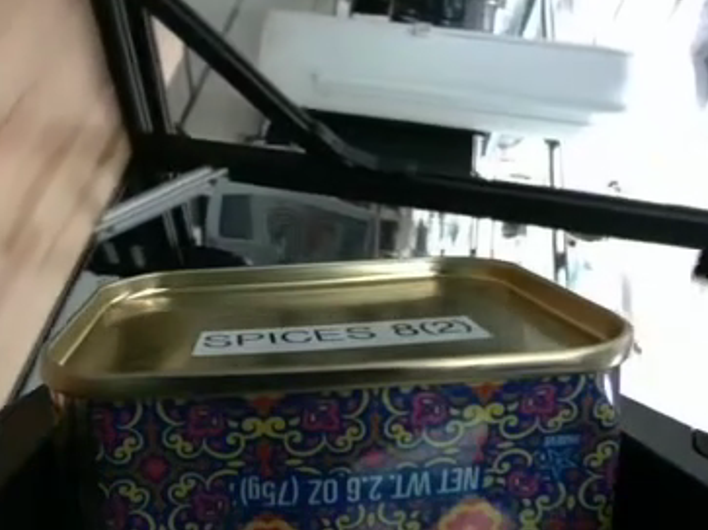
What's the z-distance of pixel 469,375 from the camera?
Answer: I'd say 0.069 m.
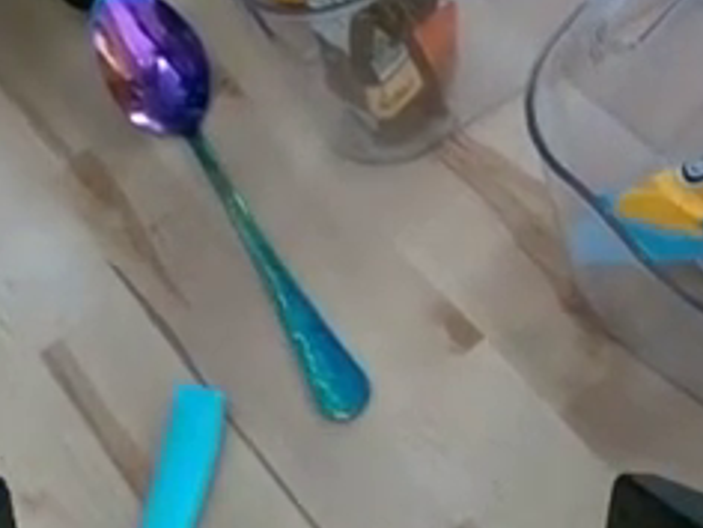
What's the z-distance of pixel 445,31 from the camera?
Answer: I'd say 0.338 m.
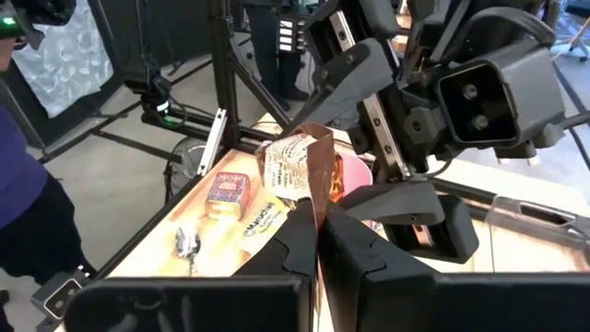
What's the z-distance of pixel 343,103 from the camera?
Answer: I'd say 0.166 m.
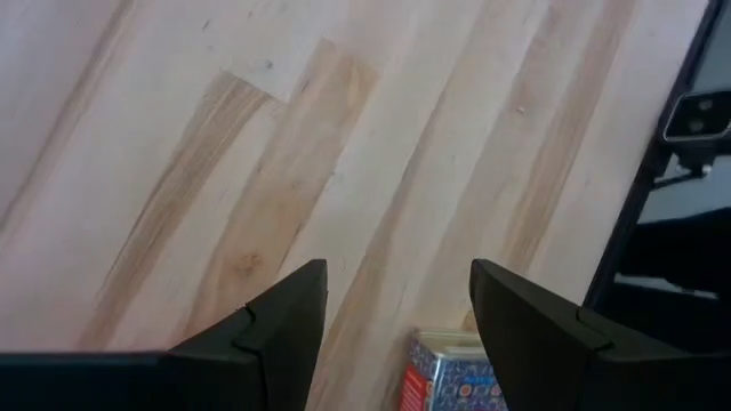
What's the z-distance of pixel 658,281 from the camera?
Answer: I'd say 0.320 m.
